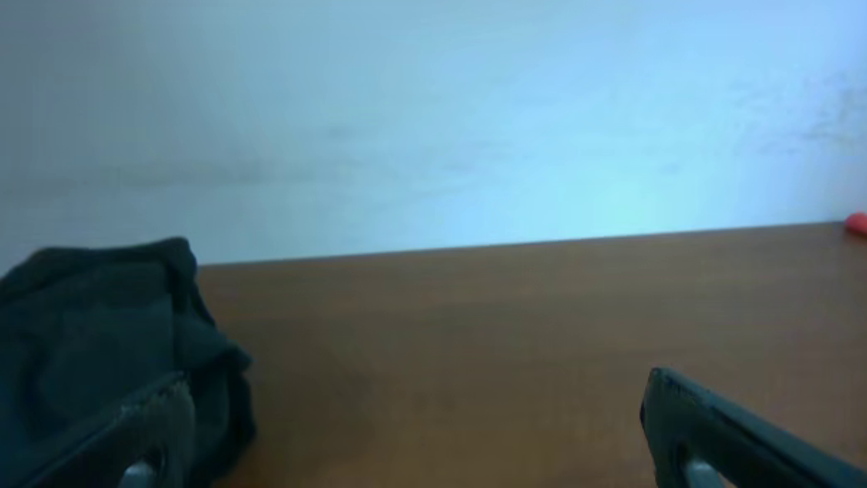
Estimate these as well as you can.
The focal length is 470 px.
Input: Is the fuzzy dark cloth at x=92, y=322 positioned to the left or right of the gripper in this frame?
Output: Going by the photo, left.
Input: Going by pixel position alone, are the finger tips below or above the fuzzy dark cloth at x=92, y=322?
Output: In the image, the finger tips are below the fuzzy dark cloth at x=92, y=322.
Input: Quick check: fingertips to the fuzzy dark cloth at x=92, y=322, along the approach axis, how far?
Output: I'd say 14.6 centimeters.
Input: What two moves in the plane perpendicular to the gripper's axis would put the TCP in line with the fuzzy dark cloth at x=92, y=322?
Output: Go 19.2 centimeters to the left and 9.4 centimeters down.
